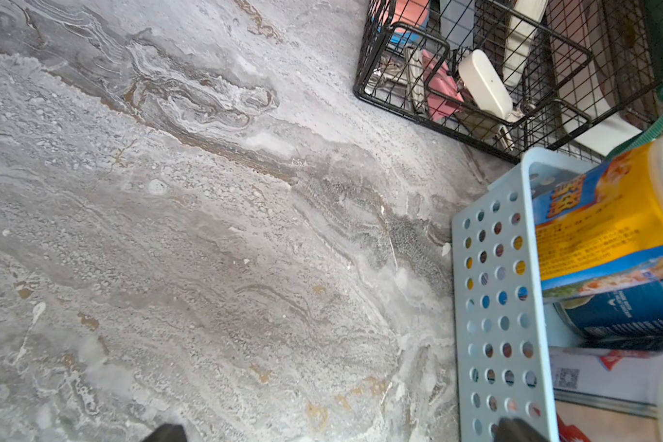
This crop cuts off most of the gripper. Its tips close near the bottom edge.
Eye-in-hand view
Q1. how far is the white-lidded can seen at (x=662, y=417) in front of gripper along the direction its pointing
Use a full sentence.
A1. The fingertips would draw level with the white-lidded can seen at (x=662, y=417) after a forward move of 2.7 cm.

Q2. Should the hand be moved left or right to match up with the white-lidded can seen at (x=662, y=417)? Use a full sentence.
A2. With respect to the fingers, the white-lidded can seen at (x=662, y=417) is located on the right.

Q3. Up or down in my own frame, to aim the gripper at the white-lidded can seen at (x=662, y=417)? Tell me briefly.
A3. Move down.

